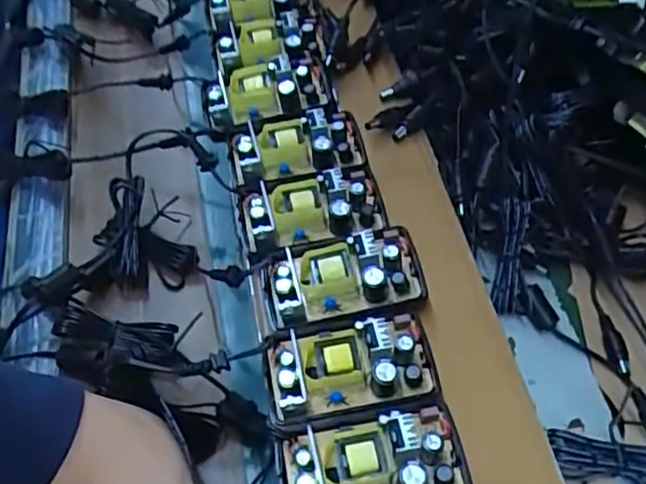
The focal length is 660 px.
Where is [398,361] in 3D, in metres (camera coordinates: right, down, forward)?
(0.036, 0.056, 0.313)

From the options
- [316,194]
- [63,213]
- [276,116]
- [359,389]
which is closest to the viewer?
[359,389]

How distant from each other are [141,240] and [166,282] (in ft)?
0.100

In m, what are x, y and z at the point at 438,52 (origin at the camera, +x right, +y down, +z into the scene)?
(0.079, -0.129, 0.452)

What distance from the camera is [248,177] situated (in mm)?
380

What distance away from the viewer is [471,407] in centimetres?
32.1

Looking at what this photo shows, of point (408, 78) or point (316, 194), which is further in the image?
point (408, 78)

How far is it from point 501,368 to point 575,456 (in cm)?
6.1

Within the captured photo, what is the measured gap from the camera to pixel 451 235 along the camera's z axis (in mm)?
371

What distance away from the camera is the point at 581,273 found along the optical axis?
423 millimetres

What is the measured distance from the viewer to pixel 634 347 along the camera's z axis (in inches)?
15.15

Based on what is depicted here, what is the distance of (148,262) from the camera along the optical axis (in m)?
0.424

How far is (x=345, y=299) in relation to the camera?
1.113ft

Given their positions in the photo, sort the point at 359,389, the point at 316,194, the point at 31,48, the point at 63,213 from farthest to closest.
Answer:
1. the point at 31,48
2. the point at 63,213
3. the point at 316,194
4. the point at 359,389

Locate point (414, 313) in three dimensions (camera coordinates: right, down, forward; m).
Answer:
(0.046, 0.036, 0.334)

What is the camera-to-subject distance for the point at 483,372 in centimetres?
32.5

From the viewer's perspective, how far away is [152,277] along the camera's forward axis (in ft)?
1.390

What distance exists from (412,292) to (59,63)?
365 mm

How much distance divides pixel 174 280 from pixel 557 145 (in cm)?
25.1

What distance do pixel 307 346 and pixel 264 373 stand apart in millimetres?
25

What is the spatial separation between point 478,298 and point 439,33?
0.720ft

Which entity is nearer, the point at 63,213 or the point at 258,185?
the point at 258,185
